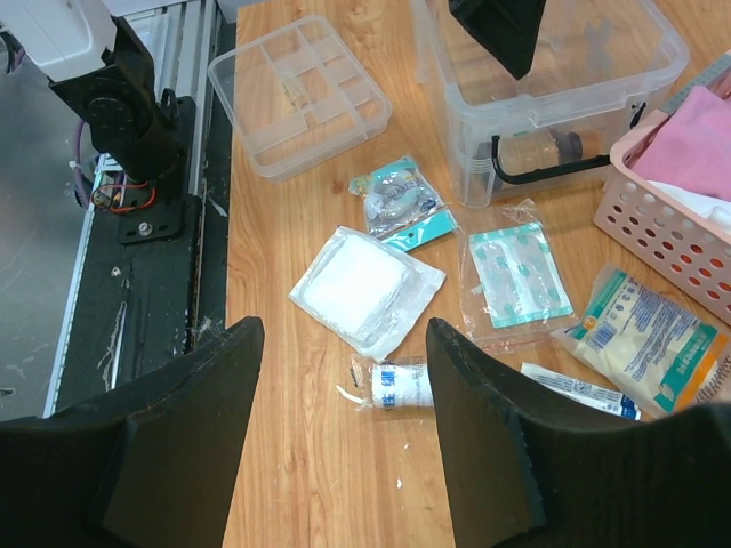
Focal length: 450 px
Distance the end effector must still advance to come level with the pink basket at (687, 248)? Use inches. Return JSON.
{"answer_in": 5.3}
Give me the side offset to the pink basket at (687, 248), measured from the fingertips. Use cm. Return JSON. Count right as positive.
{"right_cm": 23.8}
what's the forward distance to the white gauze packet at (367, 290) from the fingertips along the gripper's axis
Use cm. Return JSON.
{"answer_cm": 15.1}
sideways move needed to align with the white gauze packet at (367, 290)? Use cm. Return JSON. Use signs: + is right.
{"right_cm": 1.1}
